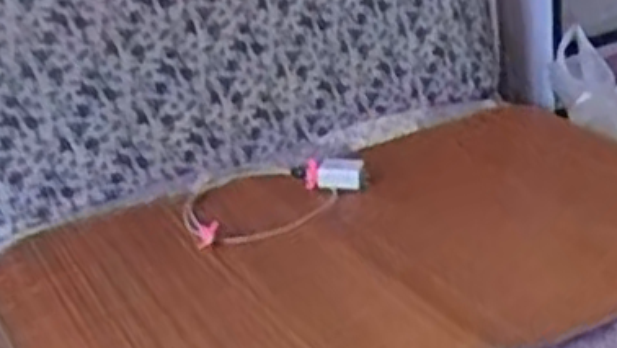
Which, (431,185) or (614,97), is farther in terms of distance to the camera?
(614,97)

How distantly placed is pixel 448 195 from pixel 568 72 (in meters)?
0.44

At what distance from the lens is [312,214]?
4.334 feet

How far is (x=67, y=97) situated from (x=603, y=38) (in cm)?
95.3

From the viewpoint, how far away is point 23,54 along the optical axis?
4.503 feet

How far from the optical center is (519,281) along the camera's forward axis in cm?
138.7

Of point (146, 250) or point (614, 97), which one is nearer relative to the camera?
point (146, 250)

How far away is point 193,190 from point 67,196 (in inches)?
6.77

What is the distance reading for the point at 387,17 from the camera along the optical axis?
160.9cm

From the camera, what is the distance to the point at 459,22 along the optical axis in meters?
1.65

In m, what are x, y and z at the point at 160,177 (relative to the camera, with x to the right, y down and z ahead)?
(-0.204, 0.005, 1.427)

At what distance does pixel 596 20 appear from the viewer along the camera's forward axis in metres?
1.80

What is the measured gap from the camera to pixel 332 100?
155.6cm

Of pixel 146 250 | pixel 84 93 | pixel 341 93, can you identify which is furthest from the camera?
pixel 341 93

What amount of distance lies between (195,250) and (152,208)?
15.1 cm

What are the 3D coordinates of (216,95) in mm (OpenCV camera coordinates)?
(-132, -112, 1483)

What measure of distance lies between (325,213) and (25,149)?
1.312ft

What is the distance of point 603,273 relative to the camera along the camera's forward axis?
1.51 metres

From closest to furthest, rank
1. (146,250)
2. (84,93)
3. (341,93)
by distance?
(146,250) → (84,93) → (341,93)

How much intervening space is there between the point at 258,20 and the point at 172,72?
160 millimetres

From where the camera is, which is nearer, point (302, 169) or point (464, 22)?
point (302, 169)

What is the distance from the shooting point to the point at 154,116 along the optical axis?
143.3cm

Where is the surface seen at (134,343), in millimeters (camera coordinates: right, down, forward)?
(-184, 179, 1082)
